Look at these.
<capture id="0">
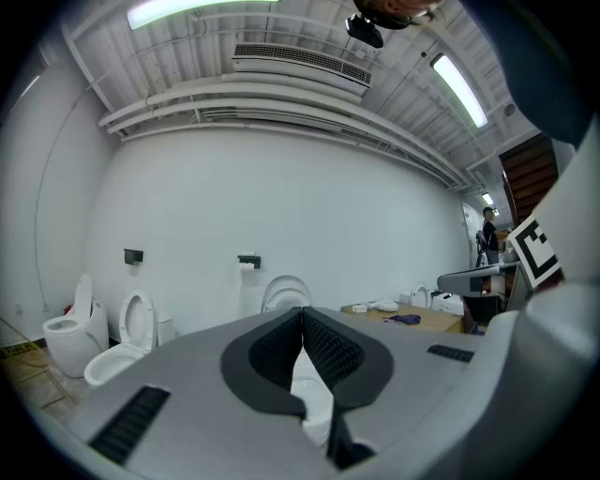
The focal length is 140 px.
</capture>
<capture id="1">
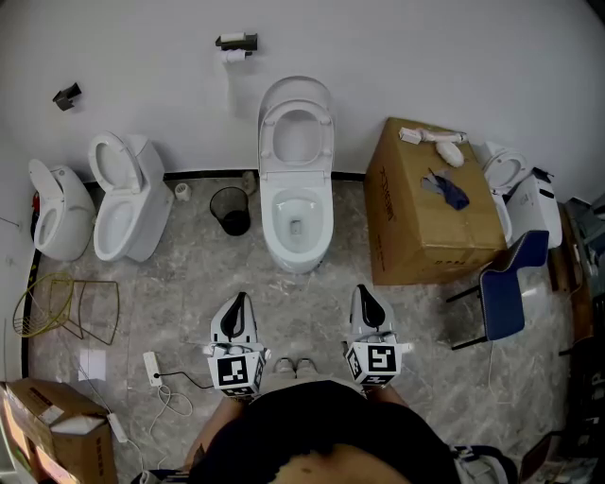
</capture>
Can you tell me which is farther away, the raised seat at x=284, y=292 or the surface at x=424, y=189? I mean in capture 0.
The surface at x=424, y=189, it's more distant.
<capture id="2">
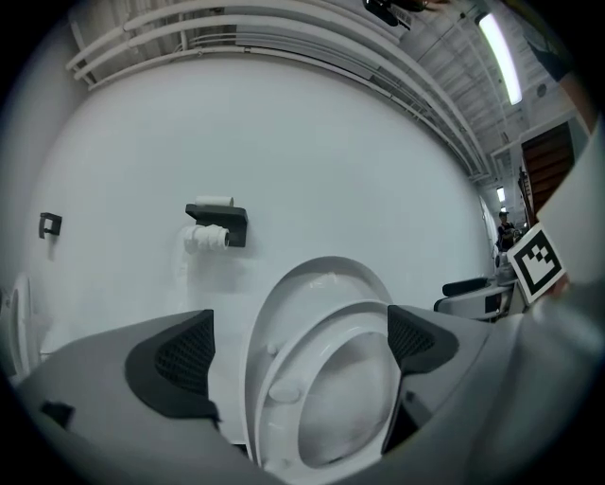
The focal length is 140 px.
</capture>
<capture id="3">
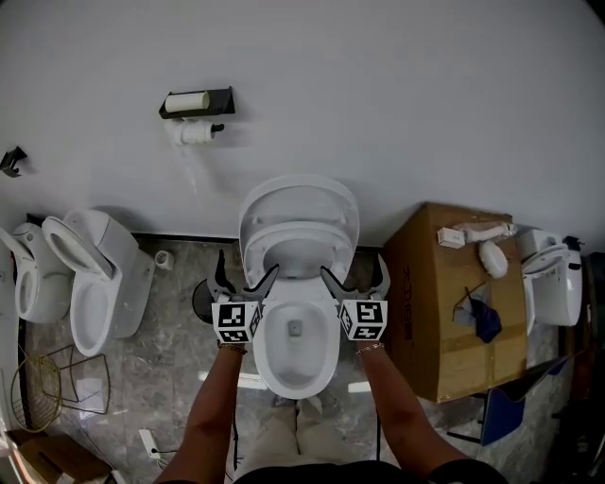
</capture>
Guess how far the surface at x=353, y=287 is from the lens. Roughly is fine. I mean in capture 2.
That's 0.3 m.
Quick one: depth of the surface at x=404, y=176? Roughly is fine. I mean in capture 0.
I'd estimate 1.8 m.
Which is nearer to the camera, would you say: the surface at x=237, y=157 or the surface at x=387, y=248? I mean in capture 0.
The surface at x=237, y=157 is closest.
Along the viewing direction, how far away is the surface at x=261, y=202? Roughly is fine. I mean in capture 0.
1.2 m from the camera.
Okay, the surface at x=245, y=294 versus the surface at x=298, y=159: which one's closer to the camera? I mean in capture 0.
The surface at x=245, y=294, I think.
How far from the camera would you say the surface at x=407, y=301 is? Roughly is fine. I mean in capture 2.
The camera is 0.6 m from the surface at x=407, y=301.
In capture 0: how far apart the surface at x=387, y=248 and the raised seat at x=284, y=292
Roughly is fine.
Around 1.3 m, point to point.
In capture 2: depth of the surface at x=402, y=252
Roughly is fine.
Roughly 0.6 m.
